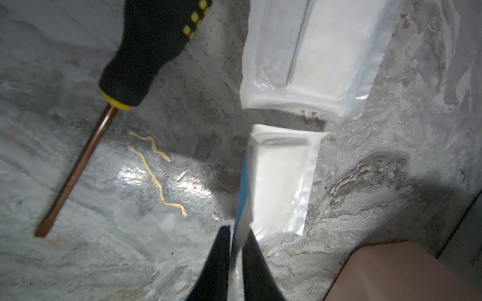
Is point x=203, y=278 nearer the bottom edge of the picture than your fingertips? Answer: yes
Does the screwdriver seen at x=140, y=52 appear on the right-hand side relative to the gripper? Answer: no
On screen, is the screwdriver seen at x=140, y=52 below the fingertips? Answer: no
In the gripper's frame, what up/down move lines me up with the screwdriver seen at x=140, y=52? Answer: 3.5 inches up
